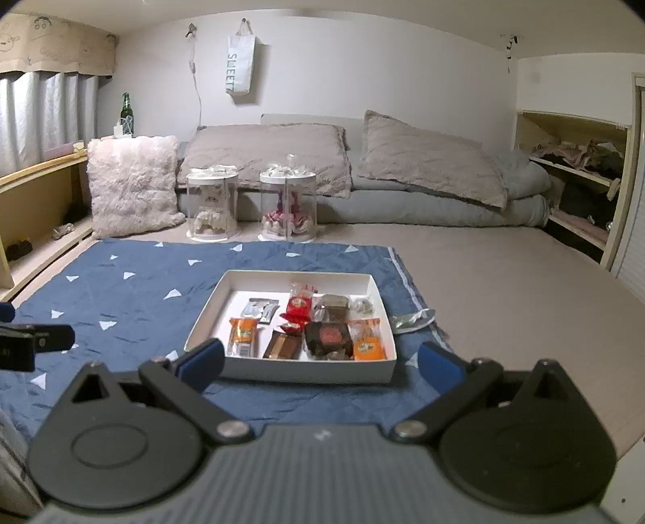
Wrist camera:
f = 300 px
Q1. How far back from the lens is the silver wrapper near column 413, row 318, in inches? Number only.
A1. 22.5

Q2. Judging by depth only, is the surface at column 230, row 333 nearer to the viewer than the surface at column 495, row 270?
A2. Yes.

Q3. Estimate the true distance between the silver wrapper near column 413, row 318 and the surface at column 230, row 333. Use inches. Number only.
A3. 13.9

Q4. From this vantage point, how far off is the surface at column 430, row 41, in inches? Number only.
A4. 45.0

